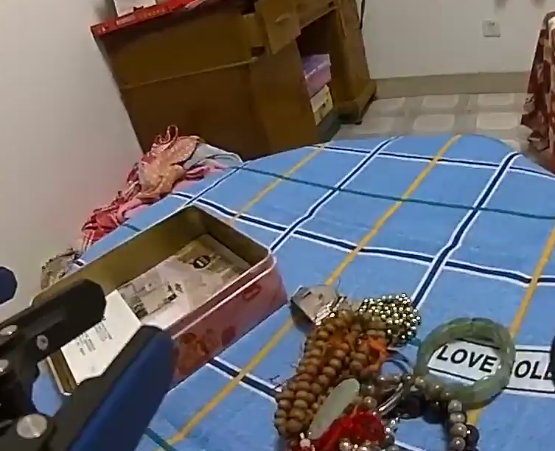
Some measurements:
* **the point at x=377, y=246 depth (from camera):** 0.388 meters
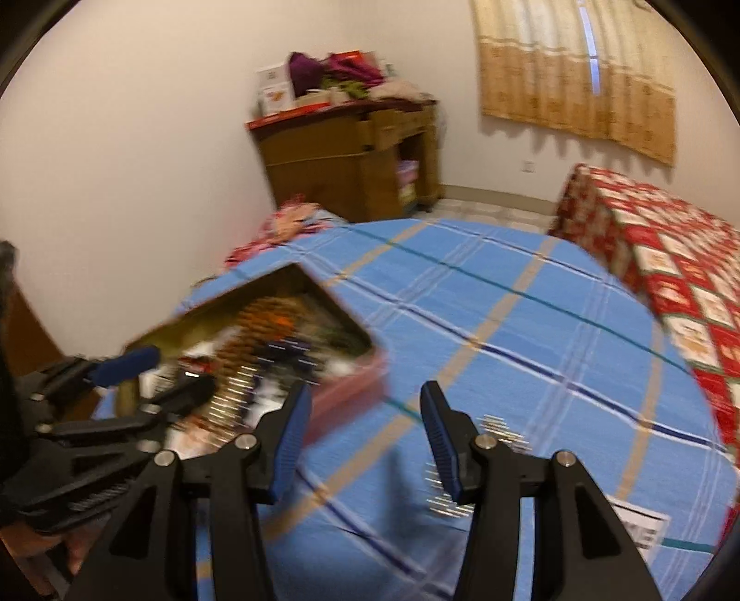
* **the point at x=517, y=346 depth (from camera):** 0.195 meters
